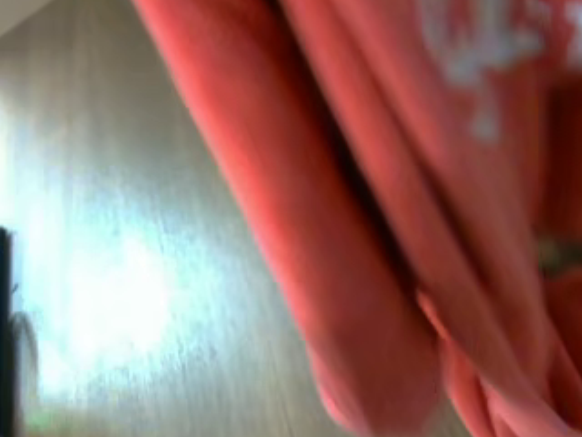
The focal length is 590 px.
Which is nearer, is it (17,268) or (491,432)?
(491,432)

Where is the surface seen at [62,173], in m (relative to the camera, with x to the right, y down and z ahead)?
(-0.234, -0.045, 0.612)

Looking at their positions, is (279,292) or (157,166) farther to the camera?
(157,166)

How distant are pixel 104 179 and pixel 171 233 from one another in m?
0.122

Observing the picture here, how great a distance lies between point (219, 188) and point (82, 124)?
224 millimetres

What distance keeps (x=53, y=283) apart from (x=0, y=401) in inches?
4.35

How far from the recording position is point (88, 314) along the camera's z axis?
0.499 meters

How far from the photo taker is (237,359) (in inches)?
16.16

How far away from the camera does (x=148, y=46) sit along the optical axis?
2.142 ft

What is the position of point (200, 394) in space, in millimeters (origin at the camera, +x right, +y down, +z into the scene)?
(-64, 124, 411)

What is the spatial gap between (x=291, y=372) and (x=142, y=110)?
1.098ft

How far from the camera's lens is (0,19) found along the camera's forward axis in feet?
2.677

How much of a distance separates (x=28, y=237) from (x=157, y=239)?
0.558ft

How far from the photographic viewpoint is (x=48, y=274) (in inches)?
21.55

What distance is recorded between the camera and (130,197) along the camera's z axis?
54.7 centimetres

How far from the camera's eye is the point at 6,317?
21.48 inches

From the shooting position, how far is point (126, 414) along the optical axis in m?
0.431

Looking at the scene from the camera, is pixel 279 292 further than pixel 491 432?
Yes

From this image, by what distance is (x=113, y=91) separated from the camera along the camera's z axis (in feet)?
2.105

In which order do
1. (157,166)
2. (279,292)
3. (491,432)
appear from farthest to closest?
(157,166) > (279,292) > (491,432)

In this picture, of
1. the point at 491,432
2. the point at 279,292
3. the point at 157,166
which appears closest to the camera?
the point at 491,432

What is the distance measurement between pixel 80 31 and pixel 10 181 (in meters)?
0.210

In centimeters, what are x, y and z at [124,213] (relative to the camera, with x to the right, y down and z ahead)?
(-15.1, -0.4, 54.0)
